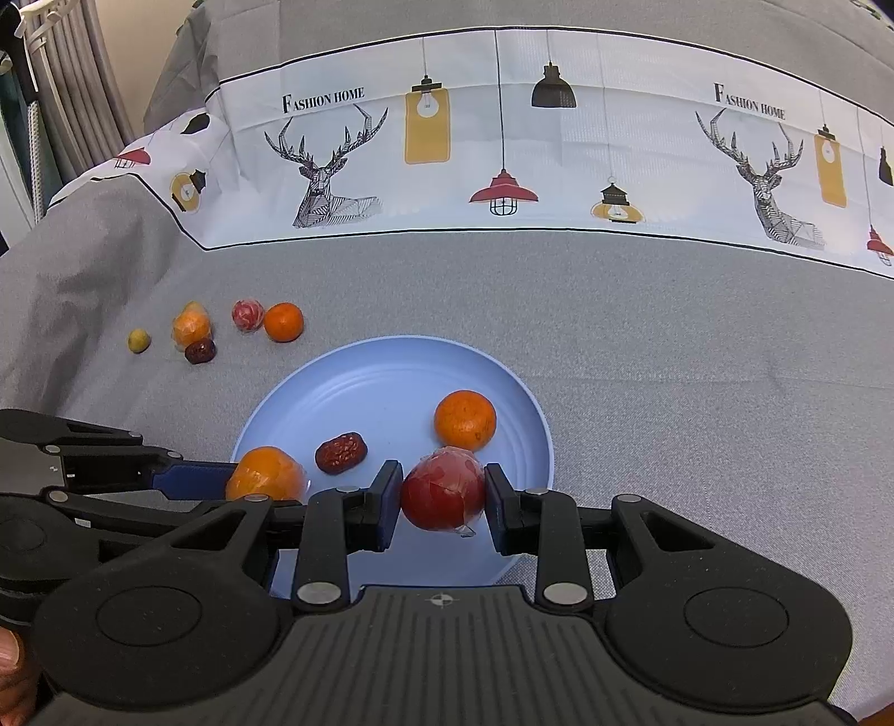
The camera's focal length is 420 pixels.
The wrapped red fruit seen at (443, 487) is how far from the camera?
Roughly 12.9 cm.
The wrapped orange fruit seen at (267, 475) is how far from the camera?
Roughly 17.2 cm.
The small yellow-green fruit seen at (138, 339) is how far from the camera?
Roughly 36.9 cm.
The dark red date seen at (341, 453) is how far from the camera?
Roughly 25.2 cm.
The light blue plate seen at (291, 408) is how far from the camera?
Roughly 28.8 cm.
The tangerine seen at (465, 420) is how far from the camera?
Roughly 24.6 cm.
